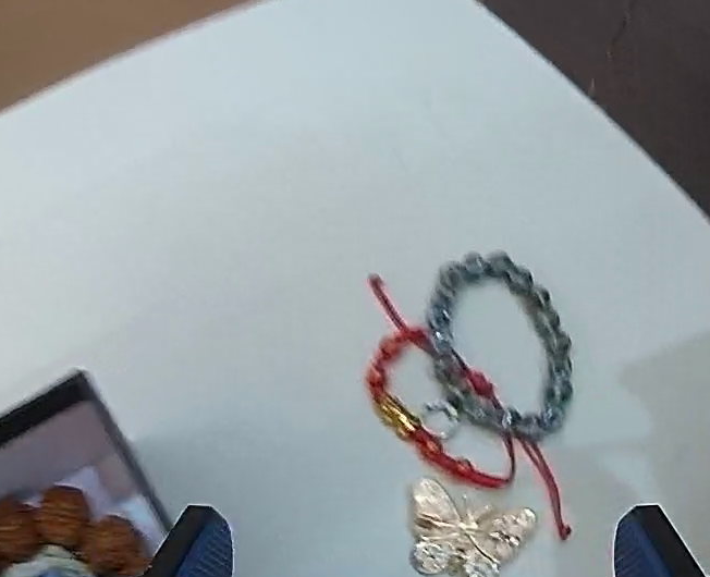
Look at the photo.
Operator: Less than 14 cm between the lens and the point at 540,237? True or false?
Robot: false
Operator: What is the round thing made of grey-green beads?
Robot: A beaded bracelet
Operator: What's the depth of the gold butterfly brooch at 469,530 in this frame in centimetres?
Robot: 20.4 cm
Operator: farther from camera: the point at 0,481 or the white table at 154,193?
Robot: the white table at 154,193
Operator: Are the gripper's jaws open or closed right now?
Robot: Open
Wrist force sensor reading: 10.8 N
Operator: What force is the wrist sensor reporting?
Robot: 10.8 N
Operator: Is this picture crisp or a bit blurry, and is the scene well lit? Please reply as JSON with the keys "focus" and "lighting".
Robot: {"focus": "a bit blurry", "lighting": "well lit"}
